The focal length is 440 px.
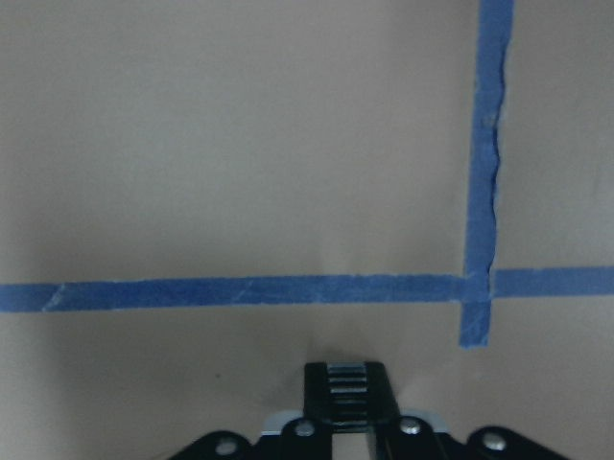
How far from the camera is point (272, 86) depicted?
0.133 meters

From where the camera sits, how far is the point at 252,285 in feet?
0.483

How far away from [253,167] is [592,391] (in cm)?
14.2

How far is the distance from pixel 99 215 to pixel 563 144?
0.482 feet

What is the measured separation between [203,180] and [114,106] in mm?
34

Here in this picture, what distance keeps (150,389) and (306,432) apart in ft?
0.234

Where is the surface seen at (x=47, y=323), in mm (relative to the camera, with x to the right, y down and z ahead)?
(-89, 31, 151)

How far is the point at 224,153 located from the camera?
13.7 cm

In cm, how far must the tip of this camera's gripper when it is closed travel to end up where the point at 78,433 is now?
9.8

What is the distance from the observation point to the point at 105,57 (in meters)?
0.131

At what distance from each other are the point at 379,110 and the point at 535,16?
2.03 inches

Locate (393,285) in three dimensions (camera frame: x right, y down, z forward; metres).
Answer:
(0.028, 0.018, 0.147)

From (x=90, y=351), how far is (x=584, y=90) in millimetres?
180

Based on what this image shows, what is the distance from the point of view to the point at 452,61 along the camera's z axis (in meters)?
0.131

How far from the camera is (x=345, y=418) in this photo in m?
0.122

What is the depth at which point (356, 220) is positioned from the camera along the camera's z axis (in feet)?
0.467

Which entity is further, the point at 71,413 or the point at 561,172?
the point at 71,413

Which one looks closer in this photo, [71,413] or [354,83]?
[354,83]

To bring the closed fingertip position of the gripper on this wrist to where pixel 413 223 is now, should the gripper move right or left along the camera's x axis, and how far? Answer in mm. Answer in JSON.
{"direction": "right", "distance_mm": 21}

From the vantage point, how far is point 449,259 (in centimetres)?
14.5

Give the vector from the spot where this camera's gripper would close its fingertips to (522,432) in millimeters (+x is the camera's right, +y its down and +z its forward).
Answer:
(65, 15, 0)

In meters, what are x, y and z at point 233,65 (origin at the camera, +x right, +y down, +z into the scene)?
(-0.022, -0.049, 0.131)

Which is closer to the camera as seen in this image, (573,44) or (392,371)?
(573,44)

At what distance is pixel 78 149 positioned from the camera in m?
0.137
